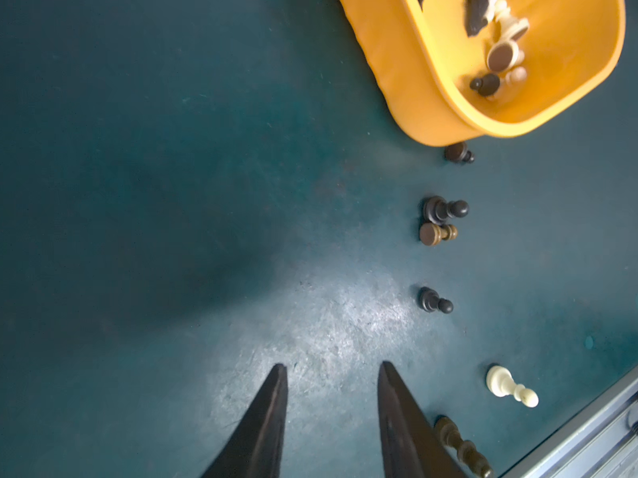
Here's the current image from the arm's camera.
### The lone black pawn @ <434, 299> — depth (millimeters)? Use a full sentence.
Along the camera's viewing axis, the lone black pawn @ <434, 299> is 189 mm out.

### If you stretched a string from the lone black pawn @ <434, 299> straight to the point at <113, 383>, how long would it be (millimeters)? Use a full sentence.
The lone black pawn @ <434, 299> and the point at <113, 383> sit about 196 mm from each other.

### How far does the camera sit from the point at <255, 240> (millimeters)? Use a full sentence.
In this image, the depth of the point at <255, 240> is roughly 164 mm.

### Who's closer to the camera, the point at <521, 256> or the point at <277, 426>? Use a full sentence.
Comparing how far the point at <521, 256> and the point at <277, 426> are from the camera, the nearer is the point at <277, 426>.

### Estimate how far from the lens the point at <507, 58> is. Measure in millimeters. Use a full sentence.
In camera coordinates, the point at <507, 58> has a depth of 195 mm.

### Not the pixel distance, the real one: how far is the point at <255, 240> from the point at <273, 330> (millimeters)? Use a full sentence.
The distance of the point at <255, 240> from the point at <273, 330> is about 53 mm.

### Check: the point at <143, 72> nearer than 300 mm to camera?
yes

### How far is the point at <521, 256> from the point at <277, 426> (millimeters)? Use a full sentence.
distance from the point at <521, 256> to the point at <277, 426> is roughly 236 mm

